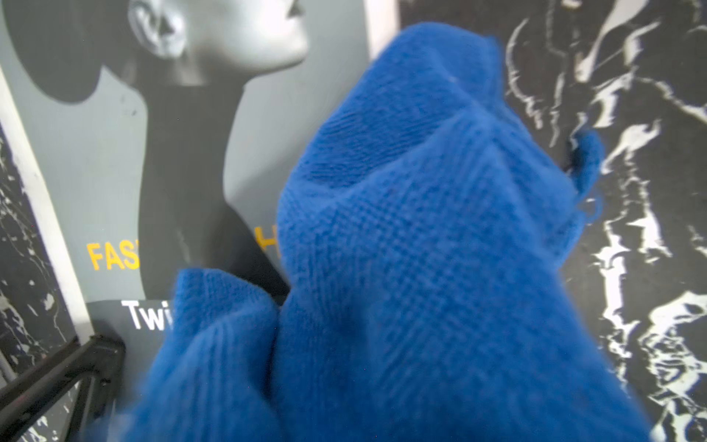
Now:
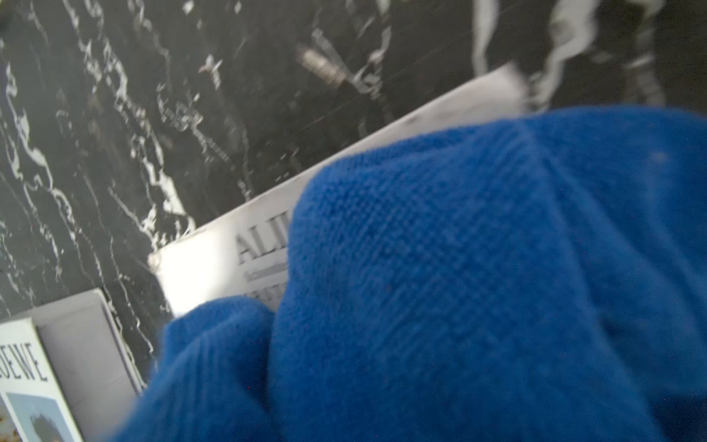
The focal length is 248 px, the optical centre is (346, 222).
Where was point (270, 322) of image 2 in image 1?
on the gripper
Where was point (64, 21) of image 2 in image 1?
out of view
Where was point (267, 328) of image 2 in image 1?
on the gripper
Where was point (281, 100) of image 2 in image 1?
out of view
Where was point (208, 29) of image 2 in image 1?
out of view
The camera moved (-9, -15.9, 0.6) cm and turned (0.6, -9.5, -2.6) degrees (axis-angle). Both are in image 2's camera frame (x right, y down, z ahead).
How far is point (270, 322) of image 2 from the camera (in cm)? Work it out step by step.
Match in image 1: it moves with the camera, so can't triangulate
Depth ≈ 8.0 cm
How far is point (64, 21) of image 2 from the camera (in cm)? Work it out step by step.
Match in image 1: out of view, so can't triangulate
Depth ≈ 16.4 cm
